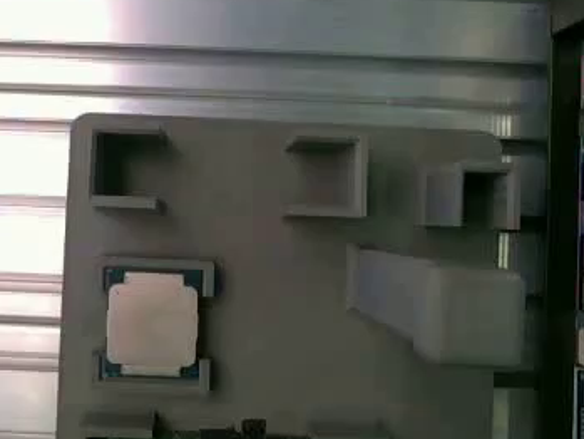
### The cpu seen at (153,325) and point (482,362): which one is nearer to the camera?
point (482,362)

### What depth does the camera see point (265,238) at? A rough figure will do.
roughly 335 mm

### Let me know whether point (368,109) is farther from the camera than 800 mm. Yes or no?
no

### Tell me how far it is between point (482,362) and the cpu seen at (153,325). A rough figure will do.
roughly 163 mm

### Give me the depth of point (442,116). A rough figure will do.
roughly 355 mm

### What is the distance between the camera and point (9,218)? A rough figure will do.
roughly 324 mm

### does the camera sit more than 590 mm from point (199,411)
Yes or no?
no

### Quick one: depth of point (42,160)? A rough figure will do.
roughly 326 mm

